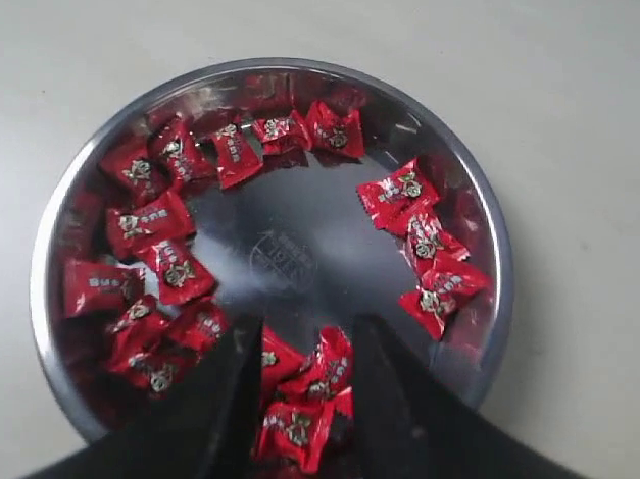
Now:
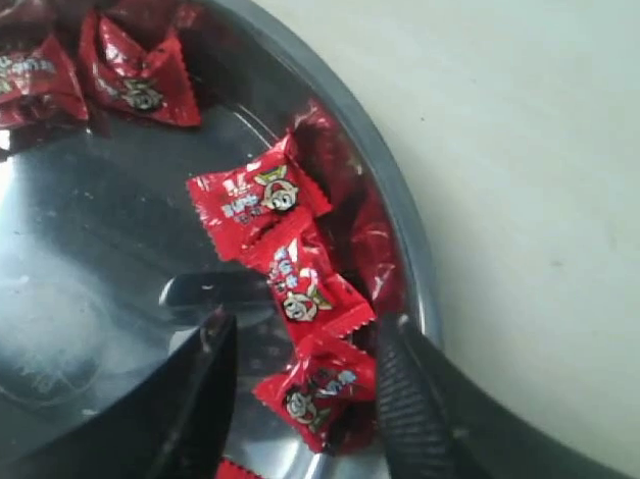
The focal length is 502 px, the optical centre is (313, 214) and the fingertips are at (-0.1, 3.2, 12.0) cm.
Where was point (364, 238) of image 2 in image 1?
[463, 215]
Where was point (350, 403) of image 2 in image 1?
[458, 299]
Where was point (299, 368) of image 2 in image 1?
[426, 282]
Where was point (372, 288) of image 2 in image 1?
[467, 239]
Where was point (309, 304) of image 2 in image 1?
[431, 245]
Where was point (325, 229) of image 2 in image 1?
[437, 212]
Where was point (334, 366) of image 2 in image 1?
[448, 275]
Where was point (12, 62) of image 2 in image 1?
[279, 121]
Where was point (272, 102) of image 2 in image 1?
[405, 143]
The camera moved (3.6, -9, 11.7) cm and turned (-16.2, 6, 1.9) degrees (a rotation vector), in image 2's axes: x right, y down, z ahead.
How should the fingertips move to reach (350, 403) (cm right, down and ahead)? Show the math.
Match in image 1: (458, 299)
Lens distortion: small
With the camera's turn undone = (458, 299) rotated by (16.2, -6, -1.9) degrees = (402, 152)
Parallax in y = 152 - 403 = -251 px
Pixels from centre = 152 - 214 = -62 px
Depth = (focal length × move down - pixels from centre × move ahead) / parallax = (502 × (-9) - (-62) × 11.7) / (-251) = (-4518 - (-725.4)) / (-251) = -3792.6 / (-251) = 15.1 cm
Right of the camera = (x - centre x) × depth / focal length = (350 - 313) × 15.1 / 502 = 1.1 cm
Down from the camera = (y - centre y) × depth / focal length = (403 - 214) × 15.1 / 502 = 5.7 cm
From the fingertips = (right, down, depth) - fingertips = (1.1, 5.7, 15.1) - (-0.1, 3.2, 12.0) = (1.2, 2.5, 3.1) cm
If I closed now, would that point be between the fingertips? no
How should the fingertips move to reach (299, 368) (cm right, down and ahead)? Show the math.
Match in image 1: (426, 282)
Lens distortion: small
With the camera's turn undone = (426, 282) rotated by (16.2, -6, -1.9) degrees = (372, 136)
Parallax in y = 136 - 368 = -232 px
Pixels from centre = 136 - 214 = -78 px
Depth = (focal length × move down - pixels from centre × move ahead) / parallax = (502 × (-9) - (-78) × 11.7) / (-232) = (-4518 - (-912.6)) / (-232) = -3605.4 / (-232) = 15.5 cm
Right of the camera = (x - centre x) × depth / focal length = (299 - 313) × 15.5 / 502 = -0.4 cm
Down from the camera = (y - centre y) × depth / focal length = (368 - 214) × 15.5 / 502 = 4.8 cm
From the fingertips = (right, down, depth) - fingertips = (-0.4, 4.8, 15.5) - (-0.1, 3.2, 12.0) = (-0.3, 1.6, 3.5) cm
If I closed now, would that point be between the fingertips? no
